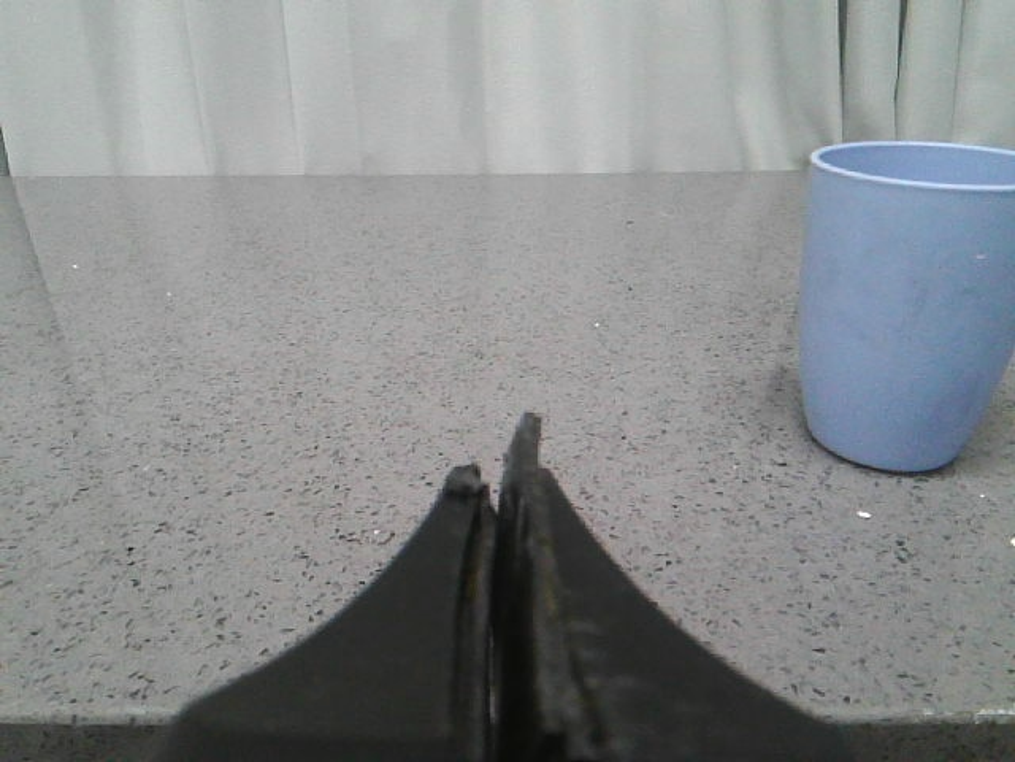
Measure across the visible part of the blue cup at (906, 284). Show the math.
Physical span ≈ 12.1 cm
Opposite edges: (906, 142), (906, 472)
Apparent span = 472 - 142 = 330 px
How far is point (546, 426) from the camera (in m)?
0.315
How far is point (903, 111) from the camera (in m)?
0.746
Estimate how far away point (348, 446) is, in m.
0.301
